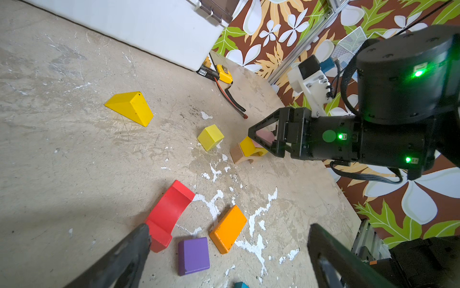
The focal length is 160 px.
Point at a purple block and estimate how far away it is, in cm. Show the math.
Position in the image: (194, 254)
Edge pixels: (178, 257), (208, 254)
Apparent size = sqrt((208 - 178)^2 + (257 - 254)^2) = 30 px
Physical size ≈ 3.2 cm
Depth = focal length * physical size / apparent size = 160 * 3.2 / 30 = 17.1 cm
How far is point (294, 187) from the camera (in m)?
0.417
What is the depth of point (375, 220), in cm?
61.0
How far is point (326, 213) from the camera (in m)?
0.450
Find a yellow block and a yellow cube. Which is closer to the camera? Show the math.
Yellow block: at (128, 104), depth ≈ 21.7 cm
Yellow cube: at (211, 136), depth ≈ 27.7 cm
Compare the depths: 21.7 < 27.7
Answer: yellow block
